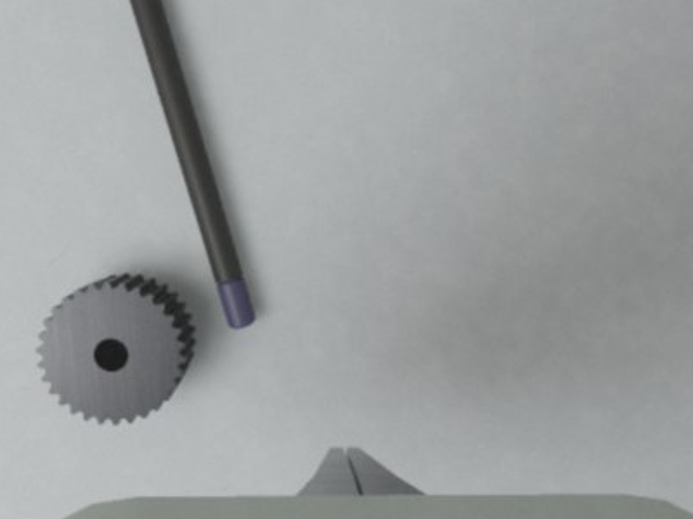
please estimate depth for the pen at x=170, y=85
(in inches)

approximately 5.4 inches

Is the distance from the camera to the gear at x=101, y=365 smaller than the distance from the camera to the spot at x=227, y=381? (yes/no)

yes

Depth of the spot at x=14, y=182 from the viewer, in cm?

approximately 14.2 centimeters

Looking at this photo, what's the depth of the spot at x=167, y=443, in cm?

approximately 15.3 centimeters

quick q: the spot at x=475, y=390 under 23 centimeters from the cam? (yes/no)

yes

